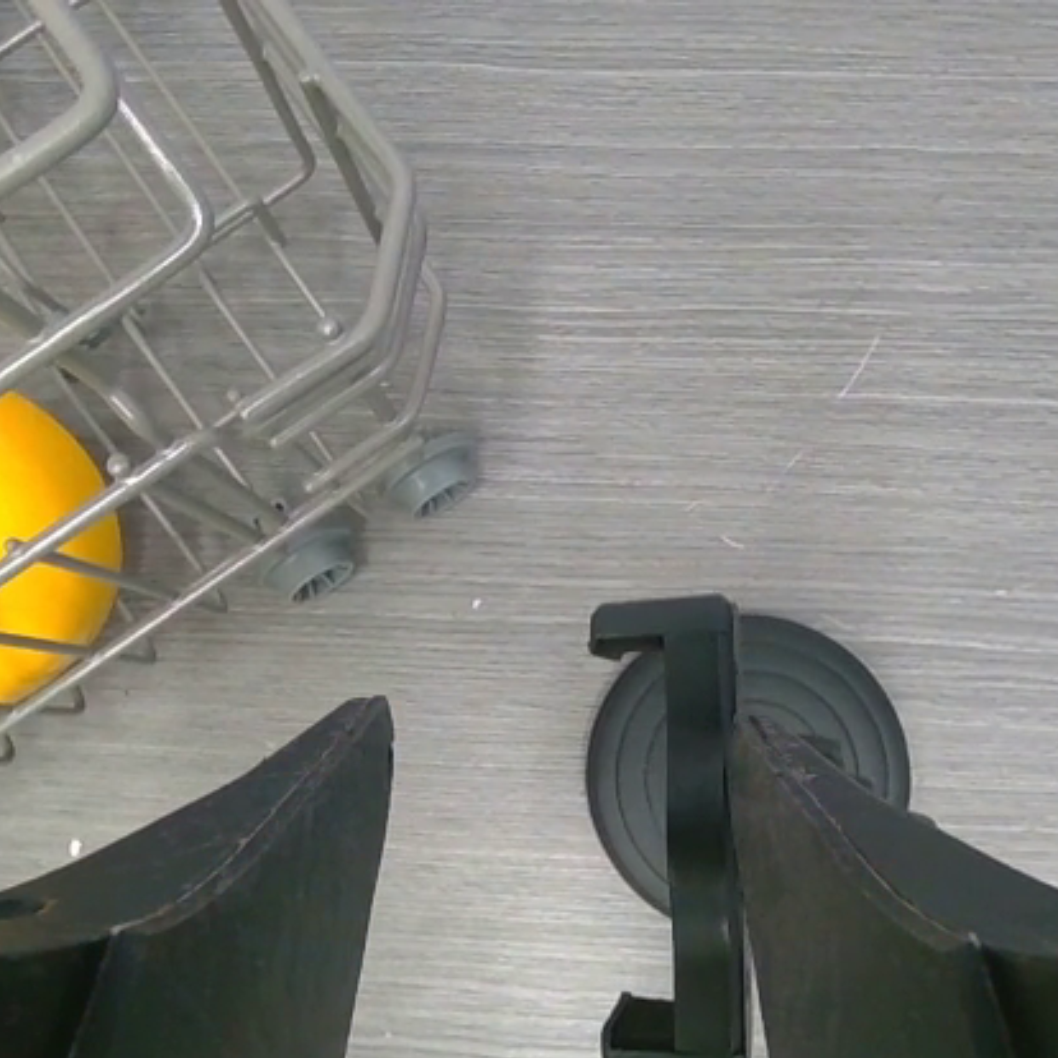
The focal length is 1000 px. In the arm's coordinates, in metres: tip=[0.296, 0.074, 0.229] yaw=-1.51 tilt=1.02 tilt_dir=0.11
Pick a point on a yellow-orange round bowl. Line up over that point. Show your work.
Yellow-orange round bowl: pixel (11, 471)
Where the gripper would land: (603, 745)
Gap right in the image ≈ -0.164 m
Gap up in the image ≈ 0.073 m
Image right, in the arm's axes = (cos(yaw), sin(yaw)) = (cos(-1.51), sin(-1.51)) = (0.061, -0.998)
Image up, in the arm's axes = (-sin(yaw), cos(yaw)) = (0.998, 0.061)
Move = gap right × image right + gap up × image up = -0.164 × (0.061, -0.998) + 0.073 × (0.998, 0.061) = (0.063, 0.168) m
Target = tip + move = (0.296, 0.074) + (0.063, 0.168) = (0.359, 0.242) m
Distance to move = √(0.063² + 0.168²) = 0.179 m
Lined up already (within 0.02 m)? 0.179 ≥ 0.02, so no
